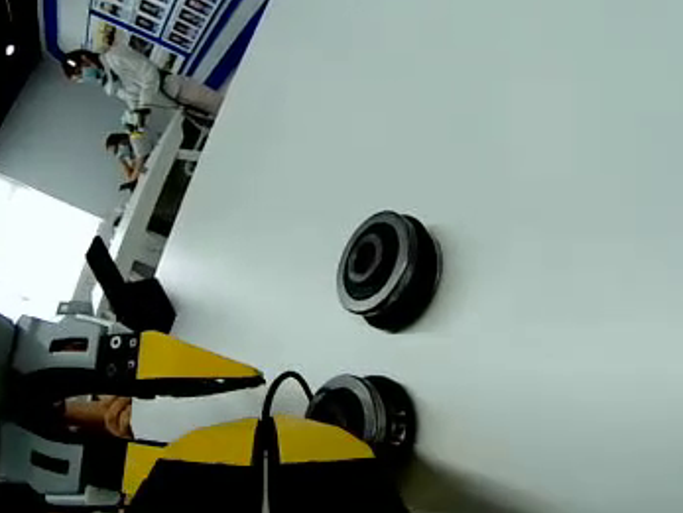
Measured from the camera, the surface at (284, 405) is 0.20 m away.
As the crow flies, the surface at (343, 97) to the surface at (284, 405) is 0.21 m.
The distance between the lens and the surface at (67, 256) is 3.45 m.
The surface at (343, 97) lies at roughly 0.28 m from the camera.
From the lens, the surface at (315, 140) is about 0.29 m away.
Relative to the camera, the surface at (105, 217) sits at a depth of 3.70 m.
